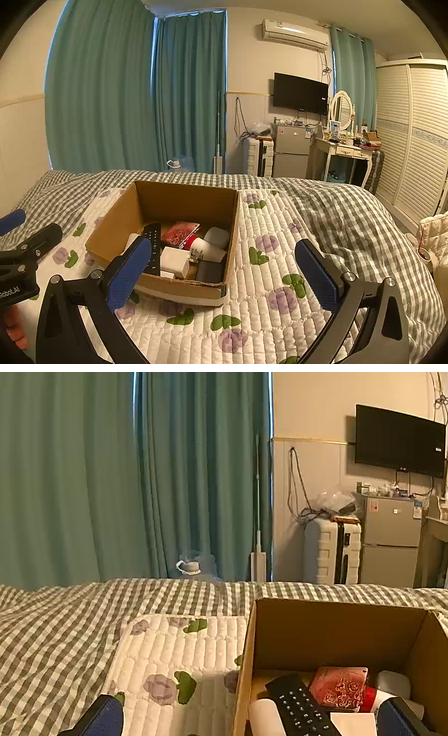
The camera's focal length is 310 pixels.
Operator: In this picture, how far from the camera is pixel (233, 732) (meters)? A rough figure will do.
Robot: Approx. 0.2 m
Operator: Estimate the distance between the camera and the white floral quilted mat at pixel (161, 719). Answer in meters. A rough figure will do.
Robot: Approx. 0.3 m
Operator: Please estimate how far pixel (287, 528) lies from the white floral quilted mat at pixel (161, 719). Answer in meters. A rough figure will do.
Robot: Approx. 2.0 m
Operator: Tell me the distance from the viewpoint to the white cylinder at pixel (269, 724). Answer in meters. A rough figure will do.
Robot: Approx. 0.3 m
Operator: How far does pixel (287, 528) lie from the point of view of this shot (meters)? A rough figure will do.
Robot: Approx. 2.2 m
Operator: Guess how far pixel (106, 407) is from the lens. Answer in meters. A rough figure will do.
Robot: Approx. 1.5 m
